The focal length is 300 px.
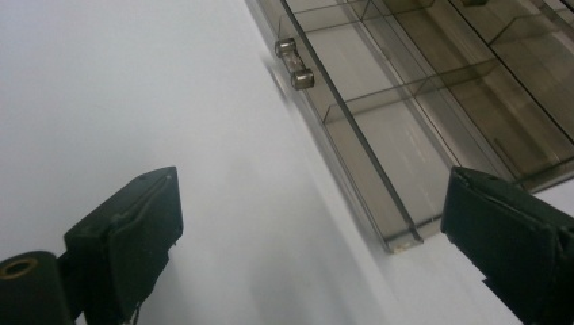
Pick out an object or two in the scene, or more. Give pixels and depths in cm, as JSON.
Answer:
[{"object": "drawer", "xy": [421, 114], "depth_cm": 18.7}]

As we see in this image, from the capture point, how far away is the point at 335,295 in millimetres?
138

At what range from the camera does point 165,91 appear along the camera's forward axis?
0.558ft

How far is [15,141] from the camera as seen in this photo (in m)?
0.146

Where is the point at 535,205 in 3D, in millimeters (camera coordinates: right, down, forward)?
(58, 10, 68)

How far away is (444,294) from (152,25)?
230mm

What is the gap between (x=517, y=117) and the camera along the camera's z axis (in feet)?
0.635

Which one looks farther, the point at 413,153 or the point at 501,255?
the point at 413,153

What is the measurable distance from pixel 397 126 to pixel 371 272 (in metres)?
0.089

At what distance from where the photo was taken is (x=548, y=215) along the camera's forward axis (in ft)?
0.209

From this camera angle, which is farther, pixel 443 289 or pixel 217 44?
pixel 217 44

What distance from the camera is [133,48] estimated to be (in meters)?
0.179

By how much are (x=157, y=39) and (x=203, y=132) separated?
2.89 inches

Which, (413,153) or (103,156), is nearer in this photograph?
(103,156)

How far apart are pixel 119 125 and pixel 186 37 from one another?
2.87 inches

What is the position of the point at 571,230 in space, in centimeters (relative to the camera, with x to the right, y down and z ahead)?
(5.8, 1.4, 6.0)

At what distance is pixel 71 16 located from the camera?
181 mm

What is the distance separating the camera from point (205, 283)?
133 mm
